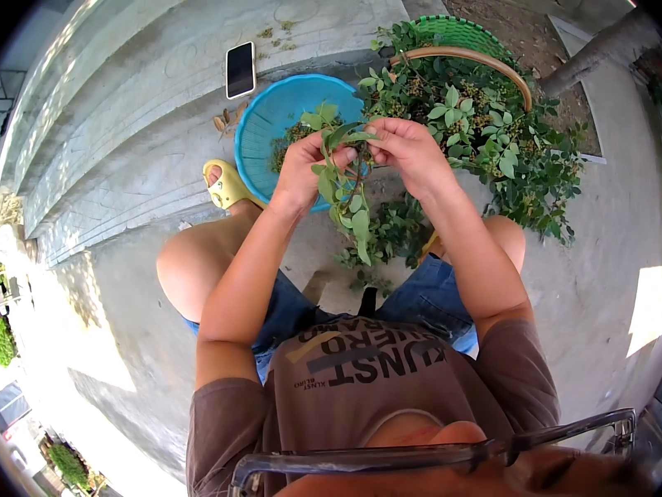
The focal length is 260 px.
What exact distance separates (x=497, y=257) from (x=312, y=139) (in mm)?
278

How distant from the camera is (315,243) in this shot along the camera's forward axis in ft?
2.78

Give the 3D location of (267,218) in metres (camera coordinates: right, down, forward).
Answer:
(-0.077, -0.037, 0.300)

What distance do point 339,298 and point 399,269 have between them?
237 millimetres

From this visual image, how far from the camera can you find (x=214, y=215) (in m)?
0.91

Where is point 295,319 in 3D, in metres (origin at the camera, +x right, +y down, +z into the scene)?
(-0.068, 0.135, 0.471)

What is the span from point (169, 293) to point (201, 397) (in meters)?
0.18

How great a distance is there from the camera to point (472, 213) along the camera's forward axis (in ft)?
0.88

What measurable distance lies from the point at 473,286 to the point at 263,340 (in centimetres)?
34.7

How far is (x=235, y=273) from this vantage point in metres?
0.30

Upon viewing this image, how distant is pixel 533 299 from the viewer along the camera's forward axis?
806mm

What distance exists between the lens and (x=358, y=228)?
0.27 meters

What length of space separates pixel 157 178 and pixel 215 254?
2.158ft

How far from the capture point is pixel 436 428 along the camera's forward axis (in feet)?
0.61

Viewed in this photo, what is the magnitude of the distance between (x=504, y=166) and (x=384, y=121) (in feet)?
1.03

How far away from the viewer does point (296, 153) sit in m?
0.29

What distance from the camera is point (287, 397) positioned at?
226mm

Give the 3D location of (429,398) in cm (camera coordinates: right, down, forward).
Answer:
(10.3, 15.6, 22.0)
